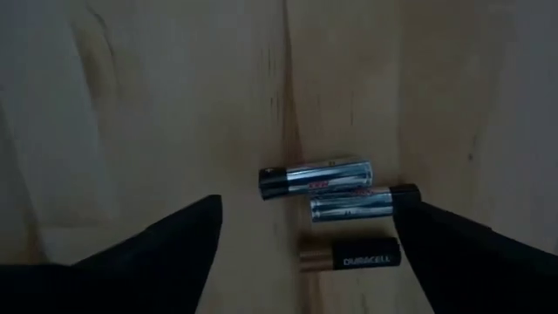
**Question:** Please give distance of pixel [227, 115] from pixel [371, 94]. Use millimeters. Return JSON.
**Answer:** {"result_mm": 64}

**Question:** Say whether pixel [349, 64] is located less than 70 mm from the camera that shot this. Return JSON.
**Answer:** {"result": false}

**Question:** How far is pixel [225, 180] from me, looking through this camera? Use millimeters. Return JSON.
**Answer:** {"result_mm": 135}

